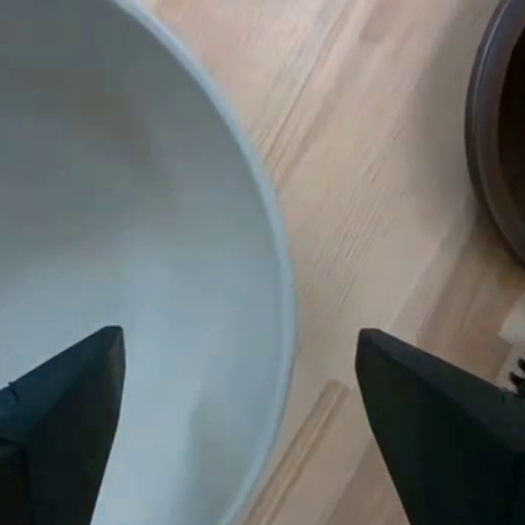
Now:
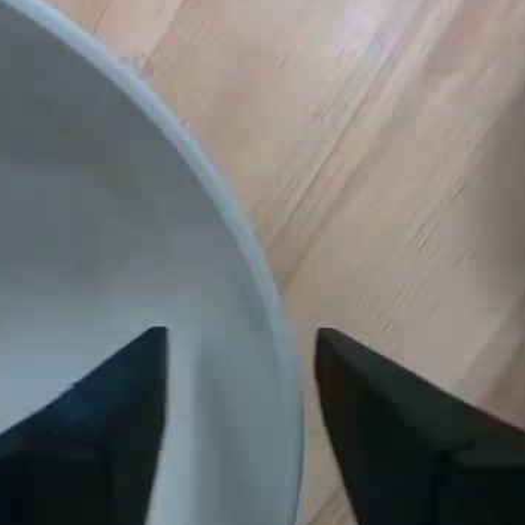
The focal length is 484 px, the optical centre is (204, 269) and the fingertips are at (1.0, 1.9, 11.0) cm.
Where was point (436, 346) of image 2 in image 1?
[390, 266]
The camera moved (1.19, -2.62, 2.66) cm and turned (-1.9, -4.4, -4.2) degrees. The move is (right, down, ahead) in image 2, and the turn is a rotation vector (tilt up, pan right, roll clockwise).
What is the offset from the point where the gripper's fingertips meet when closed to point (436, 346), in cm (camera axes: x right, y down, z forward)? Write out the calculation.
Match in image 1: (390, 266)
Lens distortion: small
Without the rotation = (390, 266) rotated by (1.9, 4.4, 4.2) degrees = (434, 265)
Parallax in y = 265 - 346 = -81 px
Pixels from centre = 265 - 269 = -4 px
Depth = (focal length × move down - pixels from centre × move ahead) / parallax = (484 × (-2.62) - (-4) × 2.66) / (-81) = (-1268.08 - (-10.64)) / (-81) = -1257.44 / (-81) = 15.5 cm
Right of the camera = (x - centre x) × depth / focal length = (436 - 204) × 15.5 / 484 = 7.4 cm
Down from the camera = (y - centre y) × depth / focal length = (346 - 269) × 15.5 / 484 = 2.5 cm
Offset = (right, down, depth) - fingertips = (7.4, 2.5, 15.5) - (1.0, 1.9, 11.0) = (6.4, 0.6, 4.5) cm
Between the fingers? no
